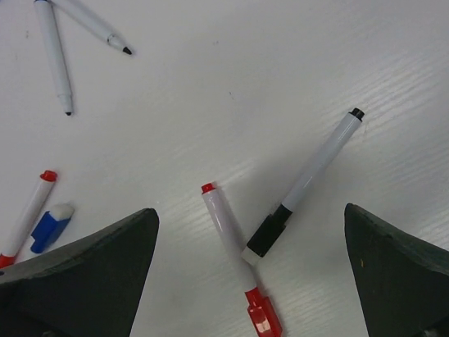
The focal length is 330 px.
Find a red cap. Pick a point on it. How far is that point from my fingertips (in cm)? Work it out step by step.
Where the fingertips would meet: at (249, 214), depth ≈ 14.9 cm
Red cap: at (262, 313), depth ≈ 19.6 cm
Forward = object depth − fingertip depth = 19.6 − 14.9 = 4.7 cm
Right of the fingertips ≈ 0.6 cm
Down from the fingertips ≈ 6.6 cm
Distance = √(forward² + right² + down²) = √(4.7² + 0.6² + 6.6²) = 8.1 cm
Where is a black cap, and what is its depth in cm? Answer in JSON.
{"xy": [355, 112], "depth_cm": 18.6}
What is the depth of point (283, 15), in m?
0.20
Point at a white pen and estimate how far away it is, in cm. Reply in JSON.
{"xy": [43, 8], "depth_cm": 22.5}
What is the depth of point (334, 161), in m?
0.20
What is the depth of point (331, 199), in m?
0.20
